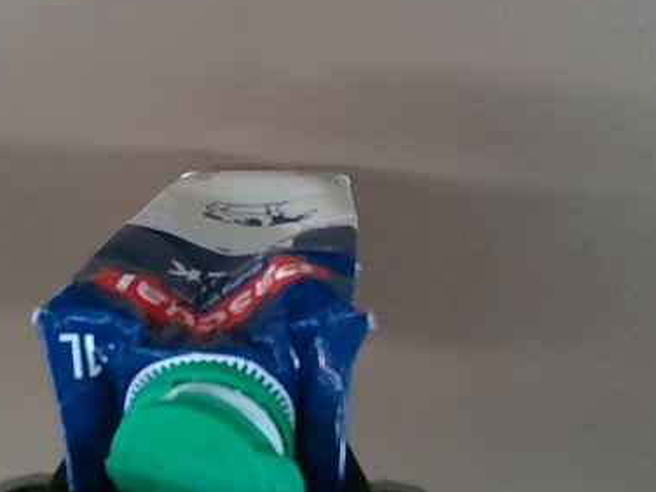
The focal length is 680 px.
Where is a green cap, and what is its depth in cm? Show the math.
Pixel: (201, 466)
Edge pixels: (109, 457), (292, 457)
Size in pixels = 292 - 109 = 183 px
Real size ≈ 3.2 cm
Distance = focal length · real size / size in pixels = 680 · 3.2 / 183 = 11.9 cm
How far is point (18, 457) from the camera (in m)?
0.401
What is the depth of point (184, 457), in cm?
11.2
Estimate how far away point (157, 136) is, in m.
0.339
